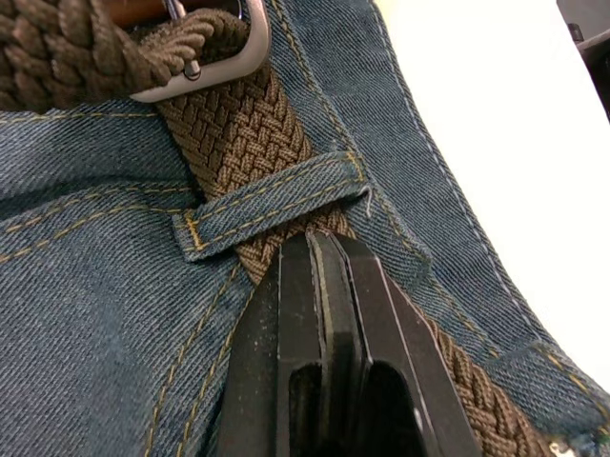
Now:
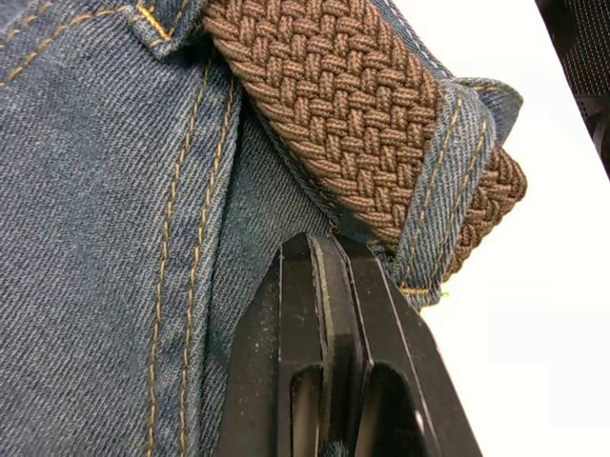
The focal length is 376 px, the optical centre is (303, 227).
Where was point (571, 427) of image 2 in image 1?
out of view
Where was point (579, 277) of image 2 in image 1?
out of view
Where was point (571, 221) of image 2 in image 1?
out of view
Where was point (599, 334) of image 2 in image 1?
out of view
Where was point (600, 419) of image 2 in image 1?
out of view
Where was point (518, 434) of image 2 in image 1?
out of view
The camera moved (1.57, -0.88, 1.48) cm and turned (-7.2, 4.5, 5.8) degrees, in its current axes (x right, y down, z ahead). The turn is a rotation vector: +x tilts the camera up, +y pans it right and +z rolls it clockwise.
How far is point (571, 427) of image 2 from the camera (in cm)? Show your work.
Same point in image 1: out of view, so can't triangulate
Depth by eye ≈ 10.9 cm
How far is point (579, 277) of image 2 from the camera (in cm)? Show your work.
Same point in image 1: out of view, so can't triangulate
Depth by eye ≈ 12.2 cm
